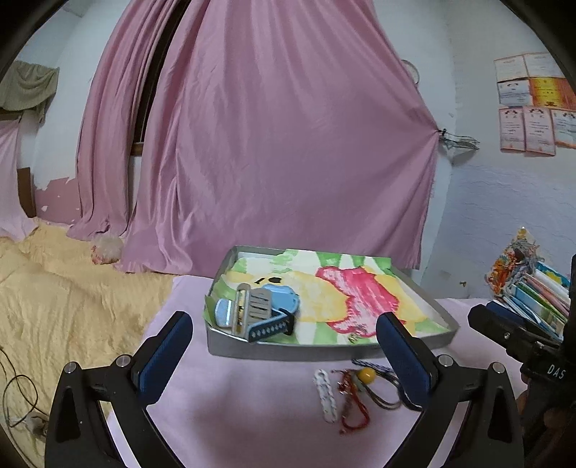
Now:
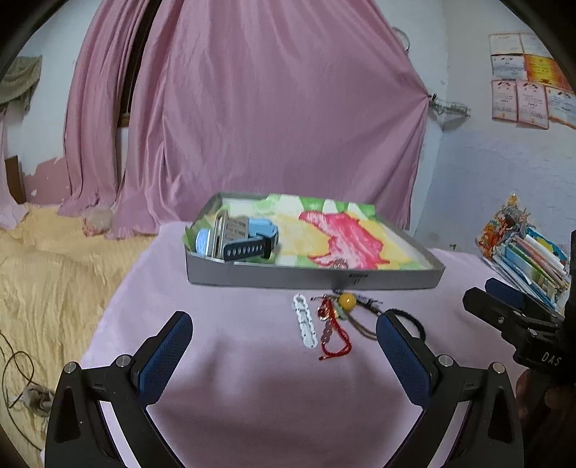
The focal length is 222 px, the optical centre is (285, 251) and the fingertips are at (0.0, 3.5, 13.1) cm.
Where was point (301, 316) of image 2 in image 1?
[322, 391]
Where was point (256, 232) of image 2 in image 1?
[279, 307]
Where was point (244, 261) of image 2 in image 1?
[269, 341]
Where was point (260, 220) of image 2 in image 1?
[281, 288]
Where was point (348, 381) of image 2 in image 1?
[364, 444]
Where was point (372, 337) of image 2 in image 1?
[389, 408]
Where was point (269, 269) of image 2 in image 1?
[292, 347]
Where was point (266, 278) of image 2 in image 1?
[288, 354]
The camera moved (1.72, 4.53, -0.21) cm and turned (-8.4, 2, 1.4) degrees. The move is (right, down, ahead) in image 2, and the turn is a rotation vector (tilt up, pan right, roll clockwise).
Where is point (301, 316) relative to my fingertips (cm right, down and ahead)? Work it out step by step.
Same point in image 1: (322, 391)
Lens distortion: too large to triangulate
Estimated depth ≈ 20.1 cm
Right of the camera ≈ 1.5 cm
Down from the camera ≈ 6.1 cm
Offset = (right, down, depth) - fingertips = (1.5, 6.1, 20.1) - (0.0, 3.5, 13.1) = (1.5, 2.6, 7.0) cm
If I closed now, would that point be between the fingertips? no
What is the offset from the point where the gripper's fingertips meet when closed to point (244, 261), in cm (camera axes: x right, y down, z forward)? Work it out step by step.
Same point in image 1: (269, 341)
Lens distortion: too large to triangulate
Estimated depth ≈ 22.2 cm
Right of the camera = (x - centre x) · depth / focal length = (244 - 285) · 22.2 / 222 = -4.1 cm
Down from the camera = (y - centre y) · depth / focal length = (261 - 251) · 22.2 / 222 = 1.0 cm
Offset = (right, down, depth) - fingertips = (-4.1, 1.0, 22.2) - (0.0, 3.5, 13.1) = (-4.1, -2.5, 9.1) cm
If I closed now, would that point be between the fingertips? no
